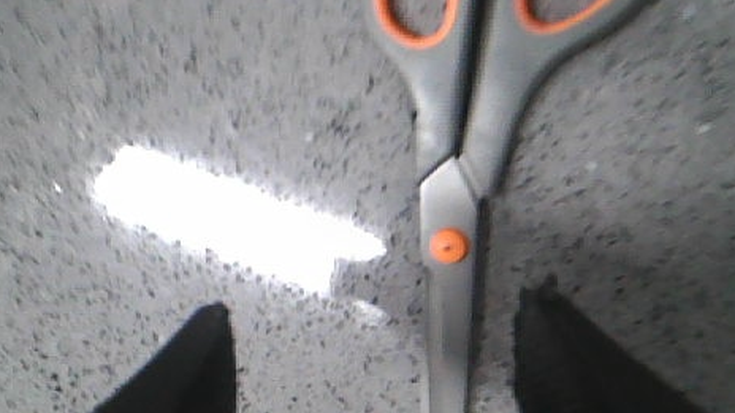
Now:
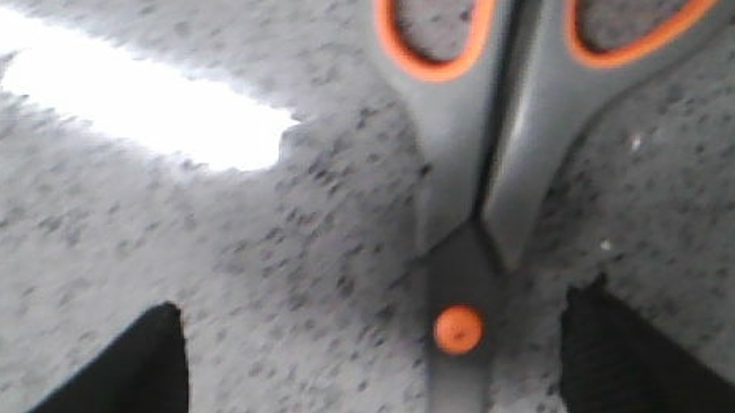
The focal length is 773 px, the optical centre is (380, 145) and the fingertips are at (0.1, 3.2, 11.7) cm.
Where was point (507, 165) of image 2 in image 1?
[479, 110]
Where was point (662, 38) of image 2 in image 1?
[596, 7]
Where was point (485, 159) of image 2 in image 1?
[462, 108]
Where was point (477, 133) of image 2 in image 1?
[454, 86]
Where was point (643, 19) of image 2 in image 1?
[582, 2]
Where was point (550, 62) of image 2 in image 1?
[507, 30]
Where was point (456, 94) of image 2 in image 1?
[437, 57]
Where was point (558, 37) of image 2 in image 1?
[512, 10]
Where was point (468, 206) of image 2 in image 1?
[450, 143]
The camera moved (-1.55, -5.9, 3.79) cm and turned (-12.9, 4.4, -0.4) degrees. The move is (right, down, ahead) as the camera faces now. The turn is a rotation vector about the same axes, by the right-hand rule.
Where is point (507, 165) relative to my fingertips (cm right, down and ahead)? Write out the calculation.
Match in image 1: (479, 110)
Lens distortion: small
Corrected for the turn = (479, 110) rotated by (12.9, -4.4, 0.4) degrees = (422, -68)
Shift in y = -68 - 165 = -233 px
Pixels from centre = -68 - 145 = -213 px
Depth = (focal length * move down - pixels from centre * move ahead) / shift = (773 * (-5.9) - (-213) * 3.79) / (-233) = (-4560.7 - (-807.27)) / (-233) = -3753.43 / (-233) = 16.1 cm
Right of the camera = (x - centre x) * depth / focal length = (507 - 380) * 16.1 / 773 = 2.6 cm
Down from the camera = (y - centre y) * depth / focal length = (165 - 145) * 16.1 / 773 = 0.4 cm
Offset = (right, down, depth) - fingertips = (2.6, 0.4, 16.1) - (0.1, 3.2, 11.7) = (2.5, -2.8, 4.4) cm
Between the fingers? no
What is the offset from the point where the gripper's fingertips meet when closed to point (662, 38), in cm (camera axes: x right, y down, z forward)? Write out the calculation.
Match in image 1: (596, 7)
Lens distortion: small
Corrected for the turn = (596, 7) rotated by (12.9, -4.4, 0.4) degrees = (547, -177)
Shift in y = -177 - 38 = -215 px
Pixels from centre = -177 - 145 = -322 px
Depth = (focal length * move down - pixels from centre * move ahead) / shift = (773 * (-5.9) - (-322) * 3.79) / (-215) = (-4560.7 - (-1220.38)) / (-215) = -3340.32 / (-215) = 15.5 cm
Right of the camera = (x - centre x) * depth / focal length = (662 - 380) * 15.5 / 773 = 5.7 cm
Down from the camera = (y - centre y) * depth / focal length = (38 - 145) * 15.5 / 773 = -2.1 cm
Offset = (right, down, depth) - fingertips = (5.7, -2.1, 15.5) - (0.1, 3.2, 11.7) = (5.6, -5.3, 3.8) cm
Between the fingers? no
